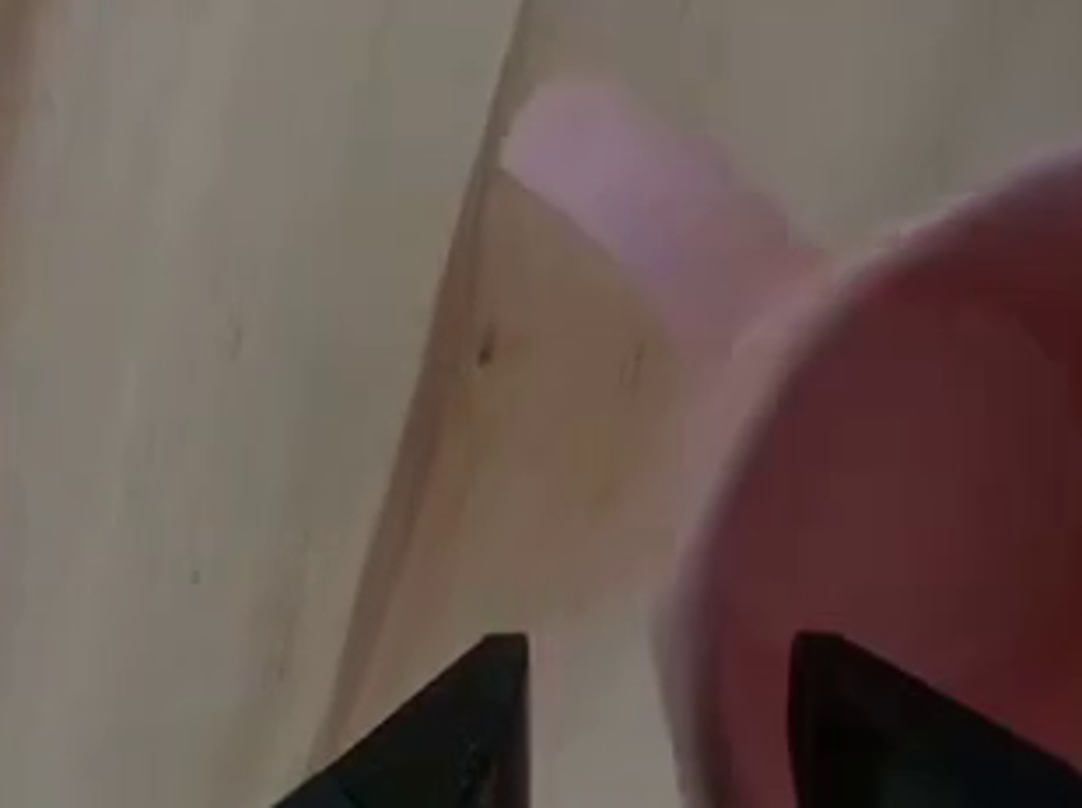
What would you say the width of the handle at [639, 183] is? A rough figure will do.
2 centimetres

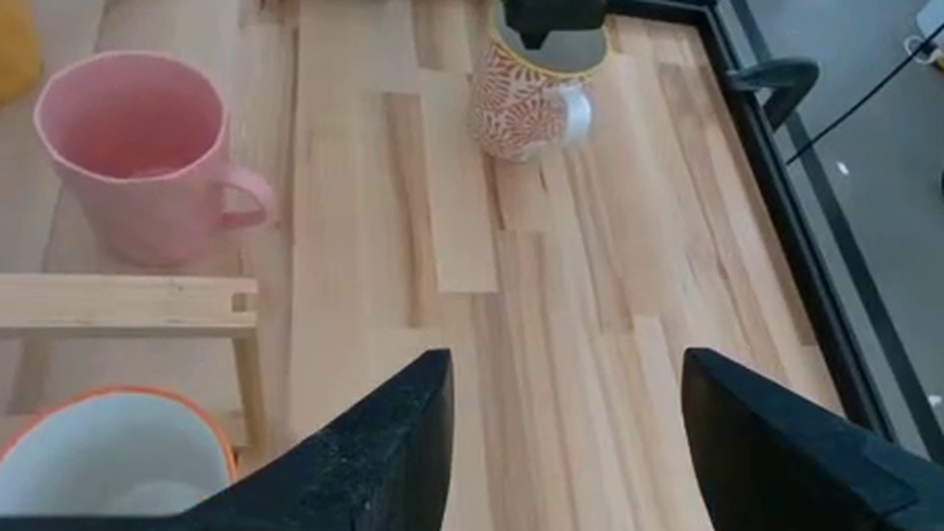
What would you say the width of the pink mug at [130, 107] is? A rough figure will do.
8 centimetres

